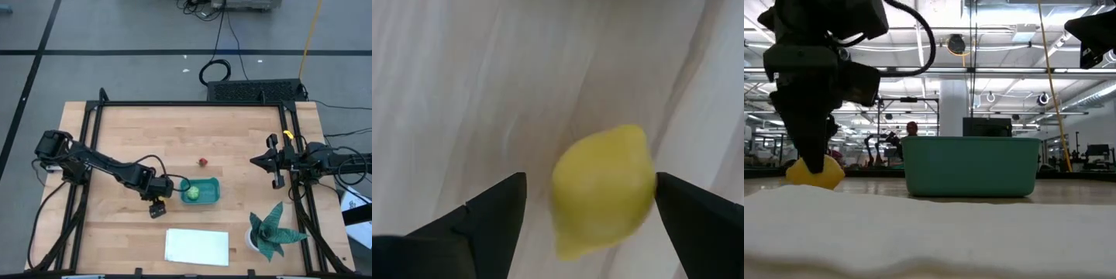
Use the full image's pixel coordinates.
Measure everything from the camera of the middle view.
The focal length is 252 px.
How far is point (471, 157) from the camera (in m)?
0.12
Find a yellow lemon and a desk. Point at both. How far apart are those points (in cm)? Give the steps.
Yellow lemon: at (603, 188), depth ≈ 9.7 cm
Desk: at (436, 92), depth ≈ 10.8 cm
Offset across the image ≈ 8.1 cm
Depth offset = 10.8 - 9.7 = 1.1 cm
Straight-line distance = √(offset across the image² + depth offset²) = √(8.1² + 1.1²) = 8.2 cm
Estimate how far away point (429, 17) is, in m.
0.10
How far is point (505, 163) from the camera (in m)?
0.12
